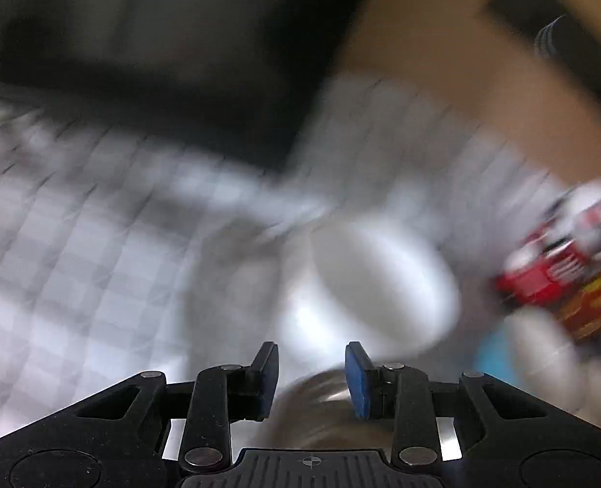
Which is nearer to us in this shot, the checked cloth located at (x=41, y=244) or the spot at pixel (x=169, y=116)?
checked cloth located at (x=41, y=244)

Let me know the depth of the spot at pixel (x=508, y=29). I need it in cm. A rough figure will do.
31

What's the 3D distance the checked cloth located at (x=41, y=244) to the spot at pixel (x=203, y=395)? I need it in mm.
227

